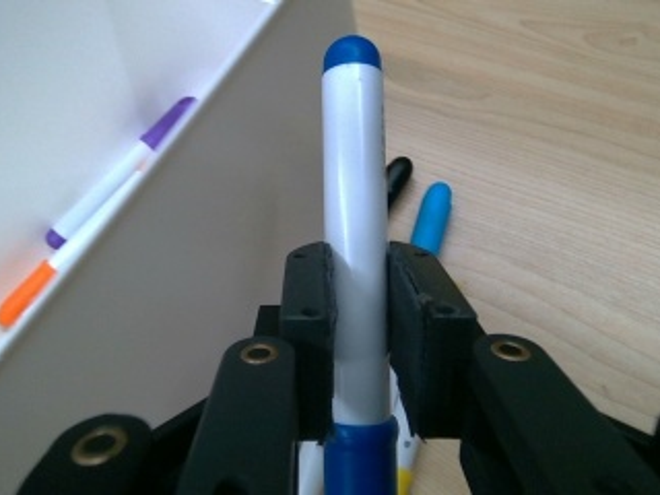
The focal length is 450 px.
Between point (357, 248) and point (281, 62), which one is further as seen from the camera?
point (281, 62)

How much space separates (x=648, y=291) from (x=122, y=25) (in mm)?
315

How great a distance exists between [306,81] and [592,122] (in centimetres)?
18.3

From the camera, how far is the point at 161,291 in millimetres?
137

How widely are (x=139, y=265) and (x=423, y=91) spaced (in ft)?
0.727

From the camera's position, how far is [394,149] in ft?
0.890

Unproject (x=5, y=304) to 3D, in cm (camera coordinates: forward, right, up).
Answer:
(26.5, -19.7, -3.4)

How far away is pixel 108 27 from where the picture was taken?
25.7cm

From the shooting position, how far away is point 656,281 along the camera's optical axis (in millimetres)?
213

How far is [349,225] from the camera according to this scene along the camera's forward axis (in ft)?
0.313

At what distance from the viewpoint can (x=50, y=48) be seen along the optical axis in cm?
23.8

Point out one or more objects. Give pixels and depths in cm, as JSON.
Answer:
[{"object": "blue-capped marker", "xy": [355, 186], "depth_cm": 9.6}]

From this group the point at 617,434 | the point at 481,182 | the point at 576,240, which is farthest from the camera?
the point at 481,182

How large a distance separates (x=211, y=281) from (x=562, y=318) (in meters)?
0.164

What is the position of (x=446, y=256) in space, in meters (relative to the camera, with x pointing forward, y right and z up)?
(0.238, 0.061, -0.005)

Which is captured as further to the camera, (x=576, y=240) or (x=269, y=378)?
(x=576, y=240)

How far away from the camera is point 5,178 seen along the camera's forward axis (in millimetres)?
247

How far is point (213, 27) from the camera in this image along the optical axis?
0.831 feet
